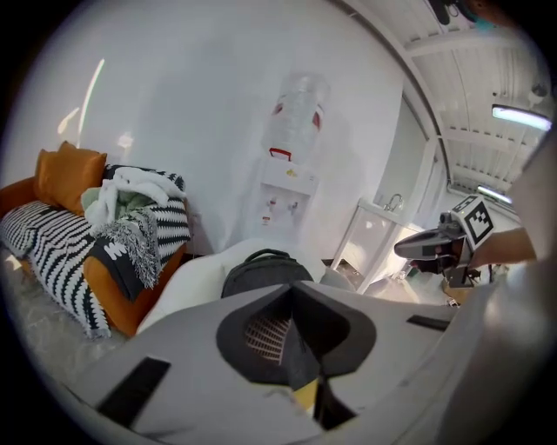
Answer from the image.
the depth at the spot at pixel (349, 222)? No need to be exact. Reply in plain English. Answer: The camera is 1228 mm from the spot at pixel (349, 222).
From the camera, how far is the spot at pixel (367, 255)? No need to be exact. Reply in plain English. Answer: Around 1040 mm.
In three-dimensional space, how far apart are the spot at pixel (372, 222) and the spot at pixel (367, 255)? No need to be exact. Reply in plain English. Answer: 298 mm
The spot at pixel (326, 222) is how far from the spot at pixel (232, 235)? No need to be exact. Reply in plain English. Answer: Just about 772 mm.
